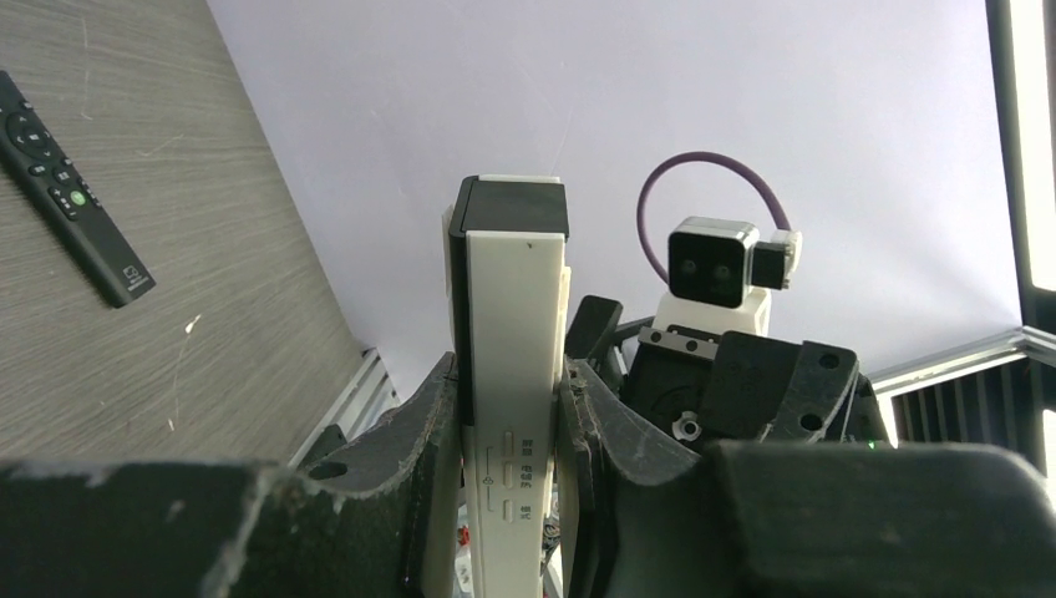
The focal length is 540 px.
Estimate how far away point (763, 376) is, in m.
0.25
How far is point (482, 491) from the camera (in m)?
0.14
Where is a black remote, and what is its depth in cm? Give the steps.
Position in the image: (37, 165)
Edge pixels: (36, 207), (80, 176)
Size in the image = sqrt((80 - 36)^2 + (207 - 176)^2) = 54 px
Physical size ≈ 3.4 cm
Depth = focal length * physical size / size in the image = 540 * 3.4 / 54 = 34.0 cm
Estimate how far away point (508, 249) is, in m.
0.10
